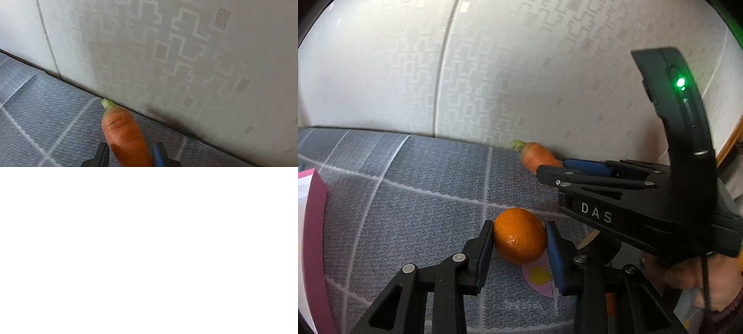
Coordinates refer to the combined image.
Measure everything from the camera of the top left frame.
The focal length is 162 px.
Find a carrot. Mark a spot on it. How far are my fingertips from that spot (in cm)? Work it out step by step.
Where the fingertips would meet: at (131, 148), depth ≈ 12.9 cm
Carrot: at (131, 152), depth ≈ 10.5 cm
Forward = object depth - fingertip depth = 10.5 - 12.9 = -2.4 cm
Right of the fingertips ≈ 0.0 cm
Down from the fingertips ≈ -0.4 cm
Total distance = √(forward² + right² + down²) = √((-2.4)² + 0.0² + (-0.4)²) = 2.4 cm
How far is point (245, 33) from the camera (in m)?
0.07
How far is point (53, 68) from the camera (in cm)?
20.5
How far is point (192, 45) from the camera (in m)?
0.10
